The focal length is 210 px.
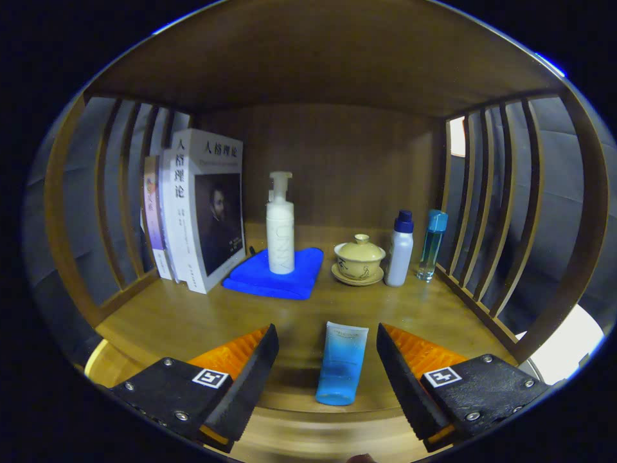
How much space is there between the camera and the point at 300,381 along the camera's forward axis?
0.474ft

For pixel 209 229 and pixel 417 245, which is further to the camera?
pixel 417 245

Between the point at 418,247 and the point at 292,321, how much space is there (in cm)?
31.9

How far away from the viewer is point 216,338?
0.194 meters

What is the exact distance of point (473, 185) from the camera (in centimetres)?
26.1

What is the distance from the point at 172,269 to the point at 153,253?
5.4 centimetres

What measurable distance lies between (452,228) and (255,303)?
14.90 inches

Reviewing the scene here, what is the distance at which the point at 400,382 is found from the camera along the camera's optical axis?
72mm

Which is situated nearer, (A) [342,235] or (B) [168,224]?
(B) [168,224]

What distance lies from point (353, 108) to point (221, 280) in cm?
44.2

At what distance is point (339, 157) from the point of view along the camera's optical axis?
0.379 meters

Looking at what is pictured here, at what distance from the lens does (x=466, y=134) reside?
0.790ft

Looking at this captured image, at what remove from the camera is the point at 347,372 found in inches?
5.08

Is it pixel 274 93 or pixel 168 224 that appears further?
pixel 274 93

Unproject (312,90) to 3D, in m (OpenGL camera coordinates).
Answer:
(-0.001, 0.281, -0.286)

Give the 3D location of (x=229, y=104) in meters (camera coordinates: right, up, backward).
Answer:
(-0.166, 0.295, -0.330)

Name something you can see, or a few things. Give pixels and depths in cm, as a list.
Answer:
- countertop (178, 321): 21.1 cm
- dark cap (403, 224): 28.9 cm
- blue tube (341, 364): 13.8 cm
- white pump bottle (280, 224): 31.8 cm
- blue cap (438, 222): 29.7 cm
- tan lidded cup (359, 256): 30.1 cm

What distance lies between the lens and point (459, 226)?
289 mm
